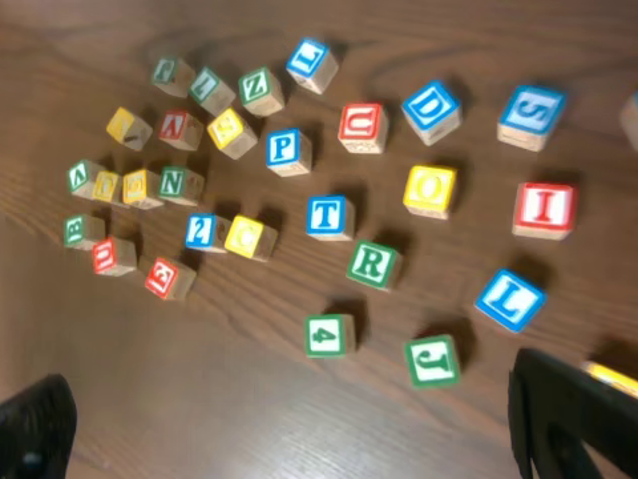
(1) How far away does the spot at column 620, row 213 sit from the point where this was shot? (Unit: centimeters)
Solution: About 29.9 centimeters from the camera.
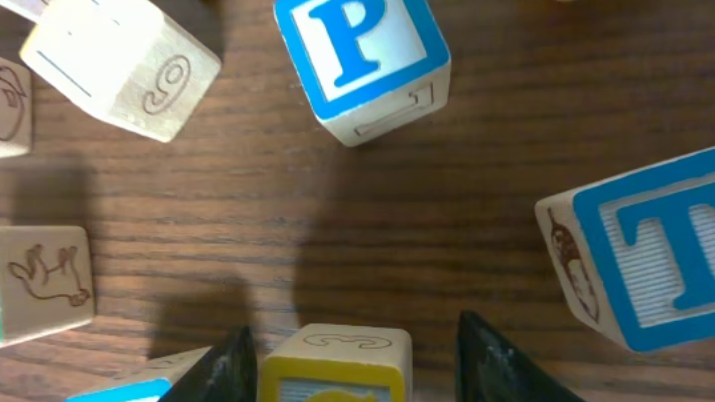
(2) How far away does the spot at column 111, row 392 sit from the point where this was shot? (Unit: centimeters)
Solution: About 9.3 centimeters from the camera.
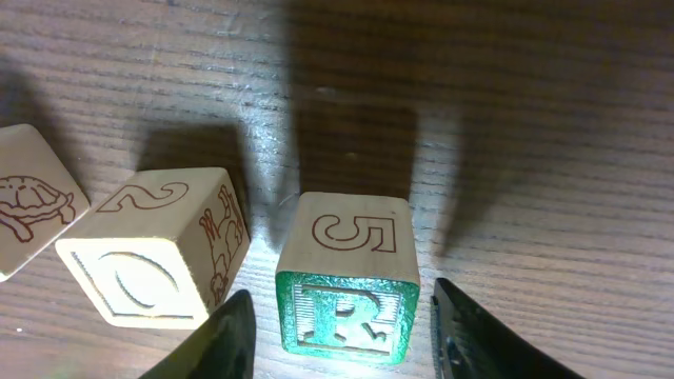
(3) How far away does the spot at column 195, row 180 sit from the point where this was shot? (Unit: centimeters)
Solution: About 9.0 centimeters from the camera.
